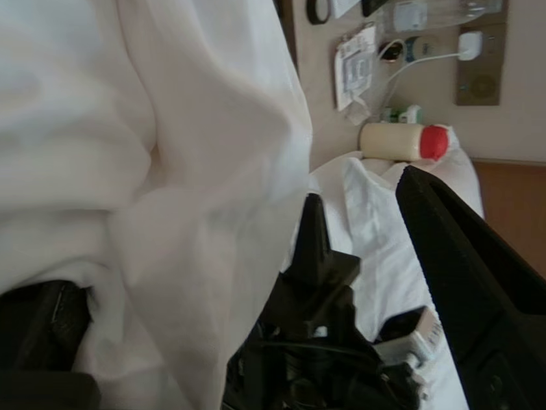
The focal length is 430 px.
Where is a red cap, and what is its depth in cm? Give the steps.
Pixel: (434, 142)
Opposite edges: (433, 159), (435, 125)
Size in pixels = sqrt((435 - 433)**2 + (159 - 125)**2) = 34 px
True size ~ 7.2 cm
Depth = focal length * true size / size in pixels = 430 * 7.2 / 34 = 91.1 cm
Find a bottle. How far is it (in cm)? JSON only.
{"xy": [440, 11], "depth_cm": 92.5}
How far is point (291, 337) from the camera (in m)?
0.334
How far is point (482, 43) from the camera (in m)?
0.921
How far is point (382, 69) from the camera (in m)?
1.002
